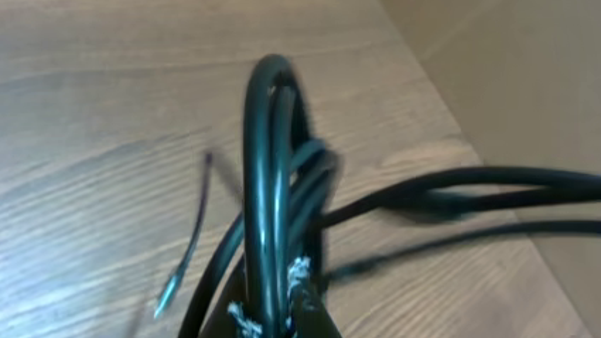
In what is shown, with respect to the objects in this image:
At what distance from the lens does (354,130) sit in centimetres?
70.3

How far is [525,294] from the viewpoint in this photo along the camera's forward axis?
2.456 feet

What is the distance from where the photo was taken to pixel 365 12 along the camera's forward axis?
869 millimetres

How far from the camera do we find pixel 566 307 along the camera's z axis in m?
0.793

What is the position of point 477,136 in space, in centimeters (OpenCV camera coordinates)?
(32.1, -6.0, 84.8)

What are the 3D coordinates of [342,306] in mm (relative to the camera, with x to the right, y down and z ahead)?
(49, 161, 556)

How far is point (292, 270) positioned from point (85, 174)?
42.5cm

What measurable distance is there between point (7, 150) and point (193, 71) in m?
0.239

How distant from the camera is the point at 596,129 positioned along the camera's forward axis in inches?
27.82

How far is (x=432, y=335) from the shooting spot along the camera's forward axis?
61.0cm

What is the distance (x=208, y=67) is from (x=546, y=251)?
0.646 meters

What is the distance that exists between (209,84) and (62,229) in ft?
0.848

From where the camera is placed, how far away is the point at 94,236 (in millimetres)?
436

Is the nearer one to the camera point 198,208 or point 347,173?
point 198,208

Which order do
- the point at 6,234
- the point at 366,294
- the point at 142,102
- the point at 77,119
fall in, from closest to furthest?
the point at 6,234 → the point at 77,119 → the point at 142,102 → the point at 366,294

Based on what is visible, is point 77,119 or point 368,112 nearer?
point 77,119

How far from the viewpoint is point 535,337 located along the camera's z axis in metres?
0.718

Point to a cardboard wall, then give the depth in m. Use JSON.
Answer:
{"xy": [564, 24], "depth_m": 0.697}
